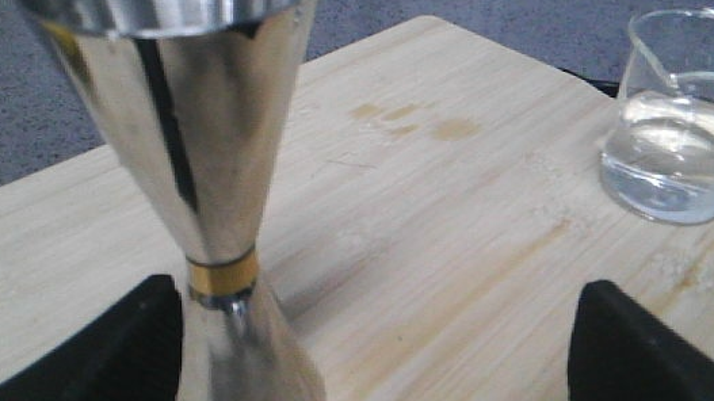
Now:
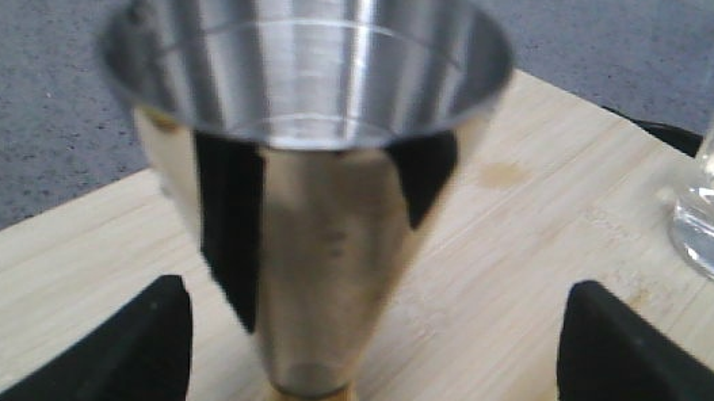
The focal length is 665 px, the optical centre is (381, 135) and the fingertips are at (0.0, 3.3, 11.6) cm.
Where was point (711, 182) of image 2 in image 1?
[632, 126]
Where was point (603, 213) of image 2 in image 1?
[542, 158]
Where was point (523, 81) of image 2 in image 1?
[489, 48]
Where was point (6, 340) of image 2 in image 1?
[12, 265]
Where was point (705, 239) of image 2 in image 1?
[629, 177]
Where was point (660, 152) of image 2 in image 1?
[606, 106]
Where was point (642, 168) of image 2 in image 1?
[587, 120]
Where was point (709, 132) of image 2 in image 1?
[622, 80]
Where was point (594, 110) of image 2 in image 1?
[550, 71]
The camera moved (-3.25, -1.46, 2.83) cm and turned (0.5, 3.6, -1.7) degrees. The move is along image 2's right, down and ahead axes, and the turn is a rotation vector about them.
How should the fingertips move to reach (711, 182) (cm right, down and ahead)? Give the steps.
In image 1: (632, 126)
Lens distortion: small
Without the rotation = (632, 126) rotated by (-0.5, -3.6, 1.7) degrees = (585, 139)
Disparity in x = 585 - 711 = -126 px
Pixels from centre = 585 - 381 = 204 px
Depth = (focal length * move right - pixels from centre * move ahead) / disparity = (665 * (-3.25) - 204 * 2.83) / (-126) = (-2161.25 - 577.32) / (-126) = -2738.57 / (-126) = 21.7 cm
Right of the camera = (x - centre x) * depth / focal length = (711 - 381) * 21.7 / 665 = 10.8 cm
Down from the camera = (y - centre y) * depth / focal length = (182 - 135) * 21.7 / 665 = 1.5 cm
From the fingertips = (right, down, depth) - fingertips = (10.8, 1.5, 21.7) - (0.0, 3.3, 11.6) = (10.8, -1.8, 10.1) cm
Would closing now pinch that exact spot? no
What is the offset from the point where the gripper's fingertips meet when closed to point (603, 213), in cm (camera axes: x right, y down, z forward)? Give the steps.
In image 1: (542, 158)
Lens distortion: small
Without the rotation = (542, 158) rotated by (-0.5, -3.6, 1.7) degrees = (498, 168)
Disparity in x = 498 - 603 = -105 px
Pixels from centre = 498 - 381 = 117 px
Depth = (focal length * move right - pixels from centre * move ahead) / disparity = (665 * (-3.25) - 117 * 2.83) / (-105) = (-2161.25 - 331.11) / (-105) = -2492.36 / (-105) = 23.7 cm
Right of the camera = (x - centre x) * depth / focal length = (603 - 381) * 23.7 / 665 = 7.9 cm
Down from the camera = (y - centre y) * depth / focal length = (213 - 135) * 23.7 / 665 = 2.8 cm
From the fingertips = (right, down, depth) - fingertips = (7.9, 2.8, 23.7) - (0.0, 3.3, 11.6) = (7.9, -0.5, 12.1) cm
Would closing now pinch that exact spot? no
